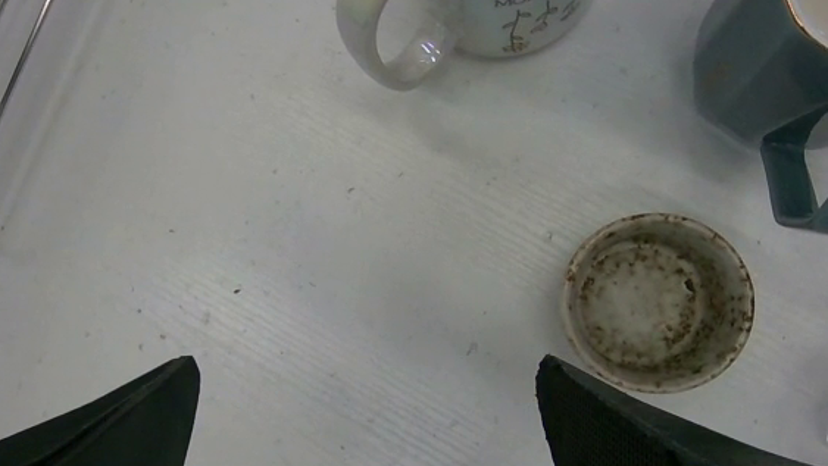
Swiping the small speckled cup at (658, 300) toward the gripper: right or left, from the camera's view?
Left
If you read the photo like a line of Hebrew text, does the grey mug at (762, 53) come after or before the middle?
Before
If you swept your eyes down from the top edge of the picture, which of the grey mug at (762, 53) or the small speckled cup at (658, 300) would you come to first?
The grey mug
